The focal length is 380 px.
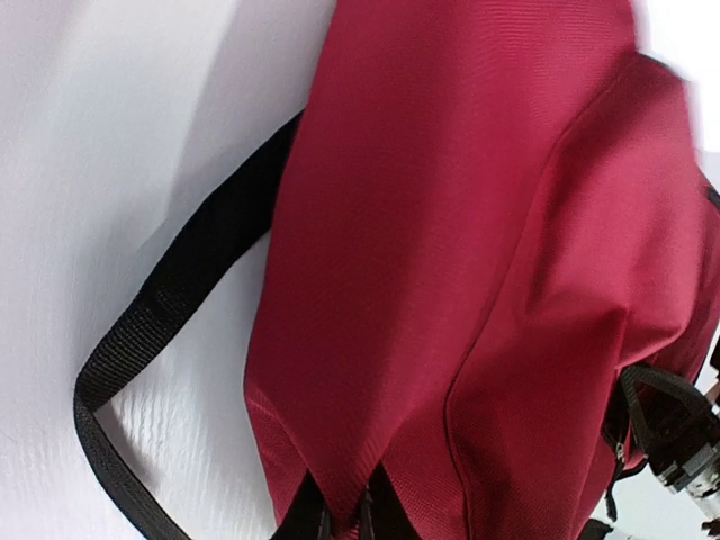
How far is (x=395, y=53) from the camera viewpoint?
0.108 metres

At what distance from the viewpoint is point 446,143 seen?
0.112 meters

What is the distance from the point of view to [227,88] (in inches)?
4.36

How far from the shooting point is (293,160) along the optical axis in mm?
115

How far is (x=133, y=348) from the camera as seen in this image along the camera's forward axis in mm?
101

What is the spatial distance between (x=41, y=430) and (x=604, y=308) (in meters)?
0.272

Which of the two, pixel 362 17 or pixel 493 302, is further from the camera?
pixel 493 302

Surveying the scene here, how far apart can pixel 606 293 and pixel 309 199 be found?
184 millimetres

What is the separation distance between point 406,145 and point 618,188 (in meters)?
0.137

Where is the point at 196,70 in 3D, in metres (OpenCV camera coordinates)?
(-0.048, -0.060, 0.103)

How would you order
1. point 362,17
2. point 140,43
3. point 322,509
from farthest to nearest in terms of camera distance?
point 362,17 > point 140,43 > point 322,509

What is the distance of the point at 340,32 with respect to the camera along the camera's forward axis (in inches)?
4.42

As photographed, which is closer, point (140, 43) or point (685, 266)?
point (140, 43)

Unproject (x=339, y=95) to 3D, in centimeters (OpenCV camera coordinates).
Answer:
(-0.3, -5.2, 11.1)

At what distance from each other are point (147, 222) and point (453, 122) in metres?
0.098

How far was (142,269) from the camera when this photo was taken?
0.335 feet

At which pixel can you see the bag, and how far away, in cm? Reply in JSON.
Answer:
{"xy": [473, 225], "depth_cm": 12.6}

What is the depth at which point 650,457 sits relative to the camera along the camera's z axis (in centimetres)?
20.3
